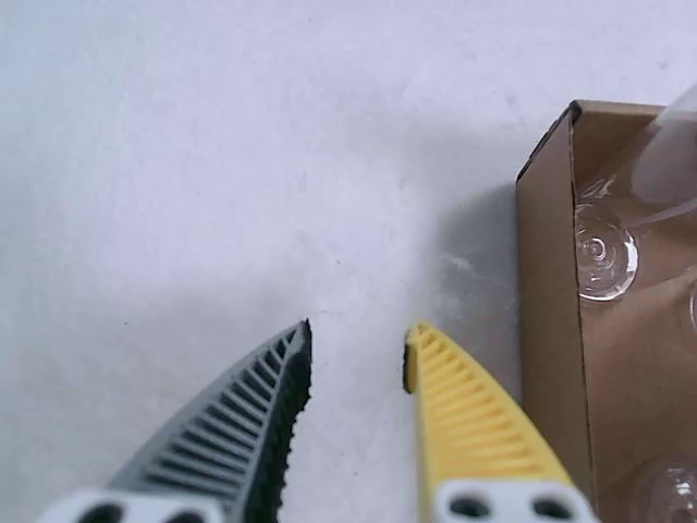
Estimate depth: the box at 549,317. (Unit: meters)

0.16 m

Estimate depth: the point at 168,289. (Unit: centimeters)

18 cm

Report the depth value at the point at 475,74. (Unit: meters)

0.22 m

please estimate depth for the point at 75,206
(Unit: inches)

8 in

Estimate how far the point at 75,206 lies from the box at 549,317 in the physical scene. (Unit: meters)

0.18 m

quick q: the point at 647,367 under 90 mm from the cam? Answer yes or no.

No

